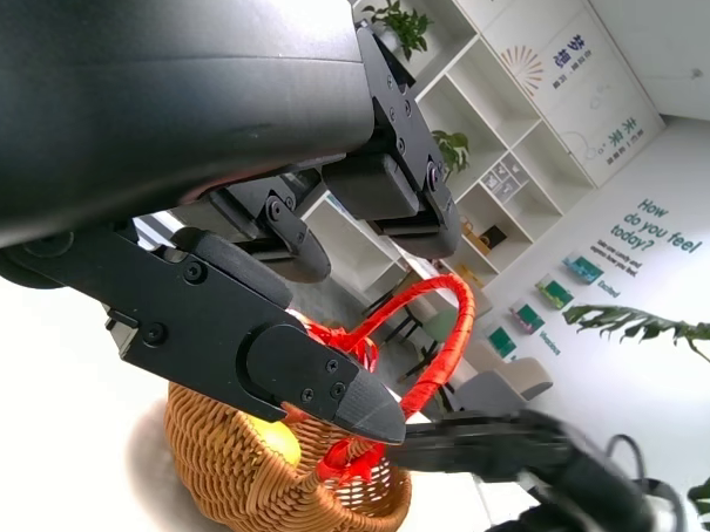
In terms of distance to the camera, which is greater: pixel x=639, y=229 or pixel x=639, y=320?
Pixel x=639, y=229 is further away.

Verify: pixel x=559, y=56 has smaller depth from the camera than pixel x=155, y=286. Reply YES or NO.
NO

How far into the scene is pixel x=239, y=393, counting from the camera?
It's 0.10 m away.

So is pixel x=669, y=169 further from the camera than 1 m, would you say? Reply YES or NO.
YES

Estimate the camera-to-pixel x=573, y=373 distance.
I'd say 2.86 m.

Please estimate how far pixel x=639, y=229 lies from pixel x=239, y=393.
About 3.67 m apart.

